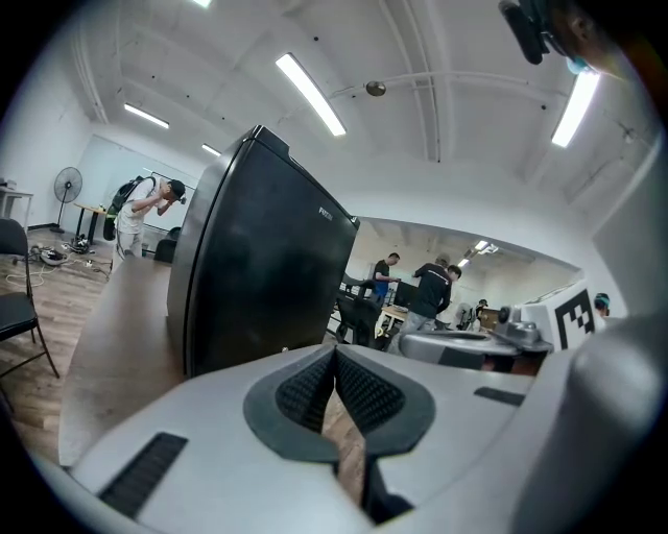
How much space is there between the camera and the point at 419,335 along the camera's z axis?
125 millimetres

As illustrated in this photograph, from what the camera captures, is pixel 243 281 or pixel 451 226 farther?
pixel 451 226

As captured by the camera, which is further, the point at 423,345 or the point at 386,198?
the point at 386,198

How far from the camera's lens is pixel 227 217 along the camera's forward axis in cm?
19.3

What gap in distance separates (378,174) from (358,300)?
271.4cm

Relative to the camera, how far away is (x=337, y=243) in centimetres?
44.4

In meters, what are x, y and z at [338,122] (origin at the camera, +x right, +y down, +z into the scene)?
(0.050, -1.862, 1.616)

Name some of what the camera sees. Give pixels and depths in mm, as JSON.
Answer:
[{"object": "black fridge", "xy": [261, 281], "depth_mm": 267}]

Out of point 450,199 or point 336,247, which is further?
point 450,199

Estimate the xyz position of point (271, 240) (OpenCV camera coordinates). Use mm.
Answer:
(-110, -46, 263)

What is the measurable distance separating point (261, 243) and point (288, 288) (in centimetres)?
11.9

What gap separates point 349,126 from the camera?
2463mm

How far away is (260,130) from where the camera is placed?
189mm

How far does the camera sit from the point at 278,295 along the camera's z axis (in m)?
0.309

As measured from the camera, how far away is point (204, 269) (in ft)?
0.614

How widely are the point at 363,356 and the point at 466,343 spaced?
0.095 metres

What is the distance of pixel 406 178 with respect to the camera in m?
2.564

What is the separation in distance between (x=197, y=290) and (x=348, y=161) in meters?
4.008
